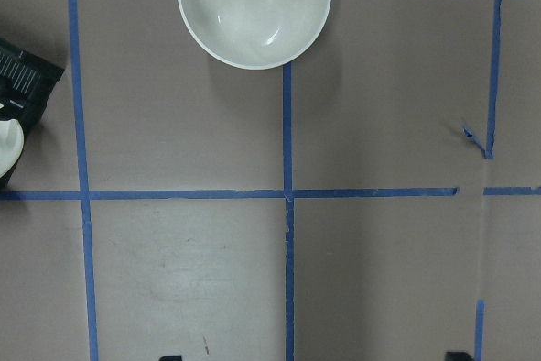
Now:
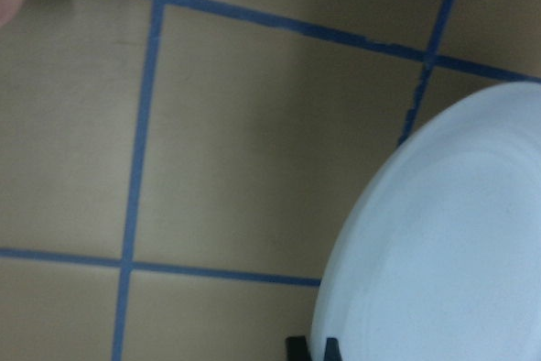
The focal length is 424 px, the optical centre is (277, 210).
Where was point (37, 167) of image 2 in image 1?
[23, 321]
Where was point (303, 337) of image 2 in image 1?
on the gripper
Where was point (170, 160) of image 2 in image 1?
[114, 301]
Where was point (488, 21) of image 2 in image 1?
[328, 157]
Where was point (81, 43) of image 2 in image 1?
[44, 232]
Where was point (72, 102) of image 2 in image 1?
[42, 271]
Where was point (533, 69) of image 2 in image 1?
[380, 182]
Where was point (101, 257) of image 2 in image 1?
out of view
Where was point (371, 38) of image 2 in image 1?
[241, 188]
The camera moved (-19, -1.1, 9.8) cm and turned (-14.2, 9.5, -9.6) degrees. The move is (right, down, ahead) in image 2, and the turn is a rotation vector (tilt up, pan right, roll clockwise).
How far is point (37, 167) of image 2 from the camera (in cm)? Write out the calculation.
Match in image 1: (23, 321)
Lens distortion: small
Corrected for the turn = (23, 321) rotated by (14.2, -9.5, 9.6) degrees = (-85, 167)
Parallax in x = -85 − 37 = -122 px
Pixels from centre = -85 − 277 = -362 px
Depth = (focal length × move right − pixels from centre × move ahead) / parallax = (424 × (-19) − (-362) × 9.8) / (-122) = (-8056 − (-3547.6)) / (-122) = -4508.4 / (-122) = 37.0 cm
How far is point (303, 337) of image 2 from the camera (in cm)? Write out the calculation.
Match in image 1: it moves with the camera, so can't triangulate
Depth ≈ 15.5 cm
